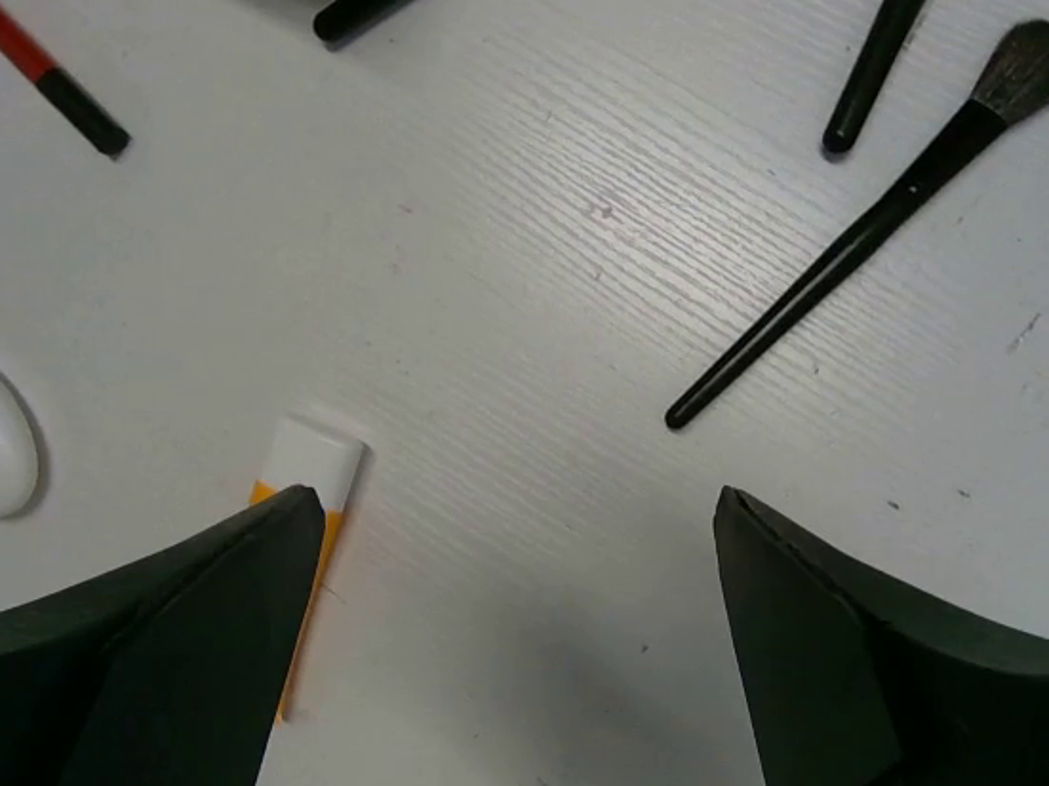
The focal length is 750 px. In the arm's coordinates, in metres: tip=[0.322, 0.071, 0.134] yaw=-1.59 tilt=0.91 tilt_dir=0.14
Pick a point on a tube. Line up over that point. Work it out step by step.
Tube: pixel (318, 459)
Where the gripper would land: (598, 472)
Error right in the image ≈ -0.101 m
Error up in the image ≈ 0.004 m
Image right, in the arm's axes = (cos(yaw), sin(yaw)) = (cos(-1.59), sin(-1.59)) = (-0.019, -1.000)
Image up, in the arm's axes = (-sin(yaw), cos(yaw)) = (1.000, -0.019)
Move = error right × image right + error up × image up = -0.101 × (-0.019, -1.000) + 0.004 × (1.000, -0.019) = (0.006, 0.101) m
Target = tip + move = (0.322, 0.071) + (0.006, 0.101) = (0.328, 0.172) m
Distance to move = √(0.006² + 0.101²) = 0.101 m
Already lined up (within 0.02 m)? 0.101 ≥ 0.02, so no
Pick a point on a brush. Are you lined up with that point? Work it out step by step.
Brush: pixel (872, 221)
Where the gripper would land: (598, 472)
Error right in the image ≈ 0.090 m
Error up in the image ≈ 0.083 m
Image right, in the arm's axes = (cos(yaw), sin(yaw)) = (cos(-1.59), sin(-1.59)) = (-0.019, -1.000)
Image up, in the arm's axes = (-sin(yaw), cos(yaw)) = (1.000, -0.019)
Move = error right × image right + error up × image up = 0.090 × (-0.019, -1.000) + 0.083 × (1.000, -0.019) = (0.081, -0.092) m
Target = tip + move = (0.322, 0.071) + (0.081, -0.092) = (0.403, -0.021) m
Distance to move = √(0.081² + (-0.092)²) = 0.123 m
Lined up (within 0.02 m)? 0.123 ≥ 0.02, so no
